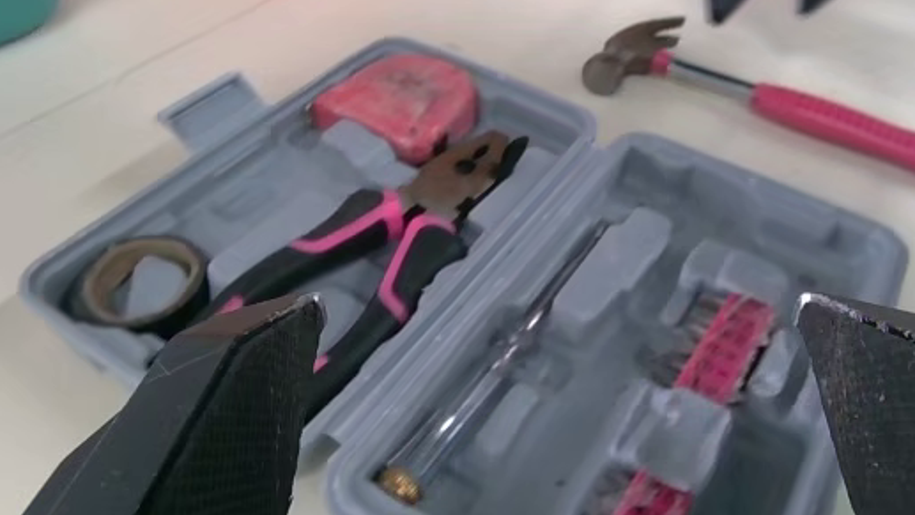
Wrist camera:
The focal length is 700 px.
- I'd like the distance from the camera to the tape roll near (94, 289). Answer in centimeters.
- Approximately 23.3 cm
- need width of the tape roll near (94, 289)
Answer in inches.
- Approximately 1.7 in
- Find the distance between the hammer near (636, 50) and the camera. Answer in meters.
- Approximately 0.359 m
